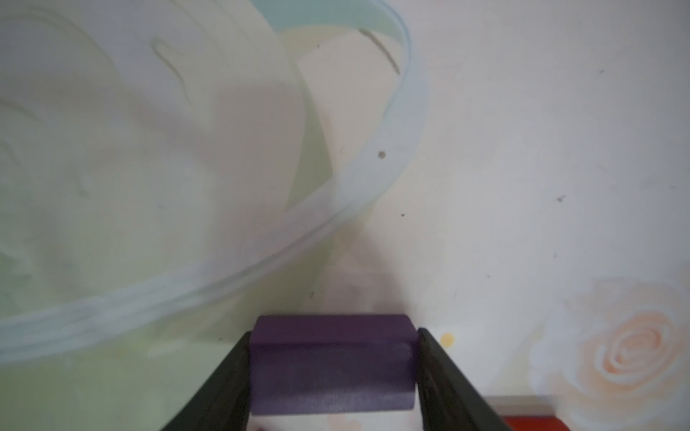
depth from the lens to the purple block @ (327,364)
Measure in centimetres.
Around 8.3 cm.
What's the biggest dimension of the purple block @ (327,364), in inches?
Around 2.3 in long.
